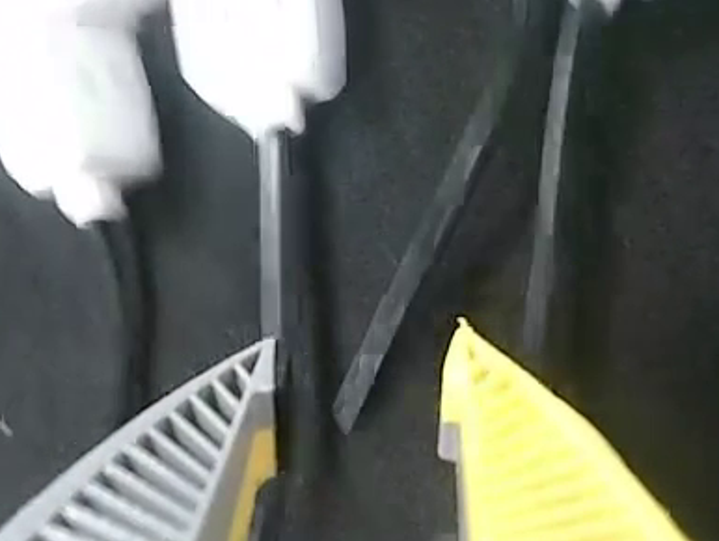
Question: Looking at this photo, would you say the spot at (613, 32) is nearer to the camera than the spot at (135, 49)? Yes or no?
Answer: yes

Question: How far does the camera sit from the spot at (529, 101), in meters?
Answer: 0.160 m

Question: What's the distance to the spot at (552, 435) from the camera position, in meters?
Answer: 0.108 m

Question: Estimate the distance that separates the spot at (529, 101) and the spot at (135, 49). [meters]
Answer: 0.087 m

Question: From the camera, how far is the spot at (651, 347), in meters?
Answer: 0.144 m

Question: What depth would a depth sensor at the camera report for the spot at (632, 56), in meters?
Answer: 0.155 m

